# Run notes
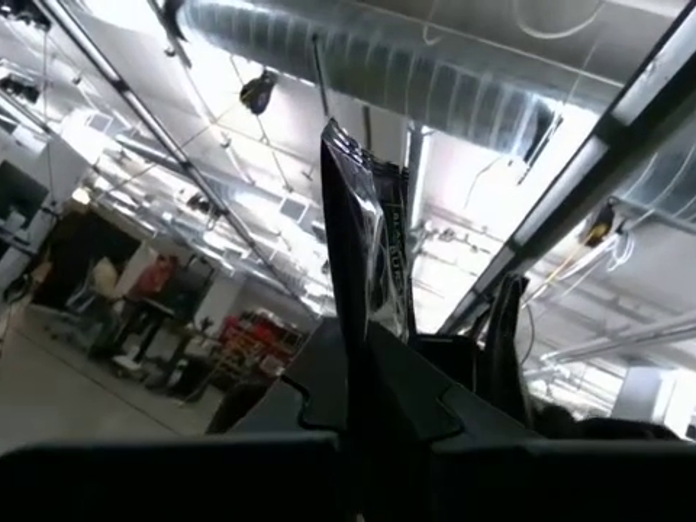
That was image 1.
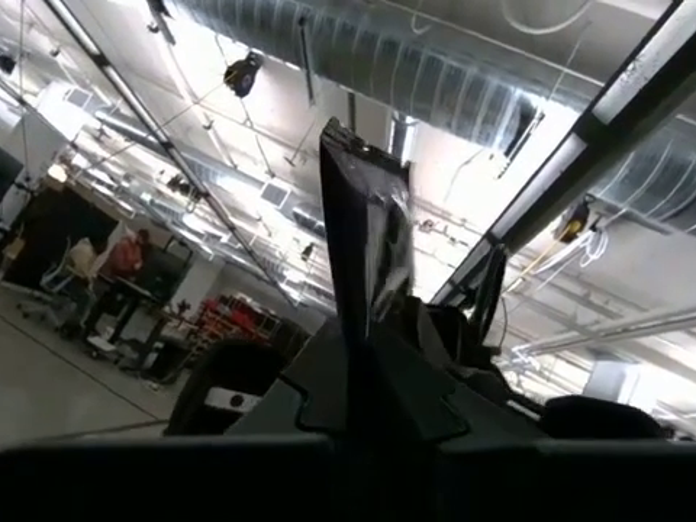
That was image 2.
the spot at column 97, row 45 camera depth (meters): 3.83
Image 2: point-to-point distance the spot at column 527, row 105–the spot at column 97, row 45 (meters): 3.60
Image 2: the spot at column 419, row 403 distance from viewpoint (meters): 0.07
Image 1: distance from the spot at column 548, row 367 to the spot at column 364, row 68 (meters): 4.13
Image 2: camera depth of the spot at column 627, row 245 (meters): 3.17
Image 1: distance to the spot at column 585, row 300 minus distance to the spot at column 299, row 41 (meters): 1.88
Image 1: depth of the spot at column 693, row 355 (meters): 4.00
